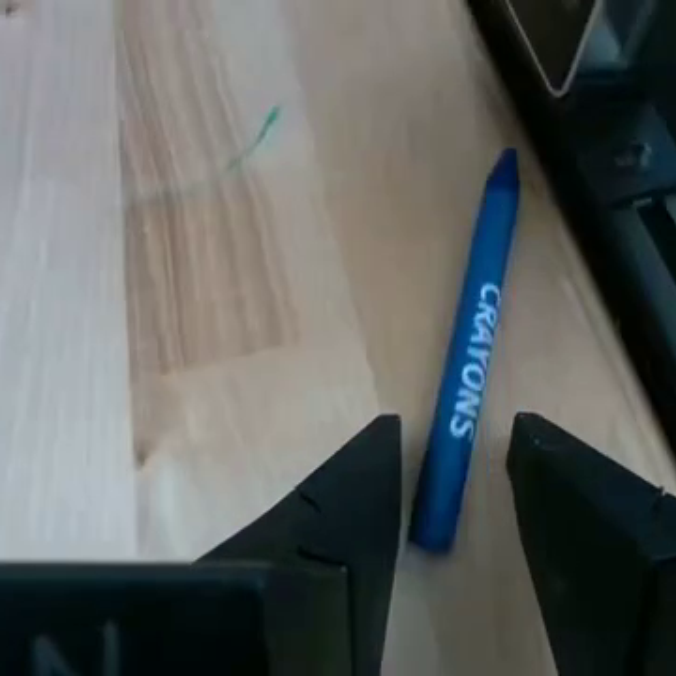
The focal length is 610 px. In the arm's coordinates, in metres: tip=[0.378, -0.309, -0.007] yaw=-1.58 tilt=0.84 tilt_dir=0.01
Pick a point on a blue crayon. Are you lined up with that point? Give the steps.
Blue crayon: pixel (470, 365)
Where the gripper would land, going straight down: (458, 449)
Gap right in the image ≈ 0.003 m
Gap up in the image ≈ 0.015 m
Image right, in the arm's axes = (cos(yaw), sin(yaw)) = (cos(-1.58), sin(-1.58)) = (-0.009, -1.000)
Image up, in the arm's axes = (-sin(yaw), cos(yaw)) = (1.000, -0.009)
Move = gap right · image right + gap up · image up = 0.003 · (-0.009, -1.000) + 0.015 · (1.000, -0.009) = (0.015, -0.003) m
Target = tip + move = (0.378, -0.309) + (0.015, -0.003) = (0.393, -0.312) m
Length of the move = √(0.015² + (-0.003)²) = 0.015 m
Lined up (within 0.02 m)? 0.015 < 0.02, so yes
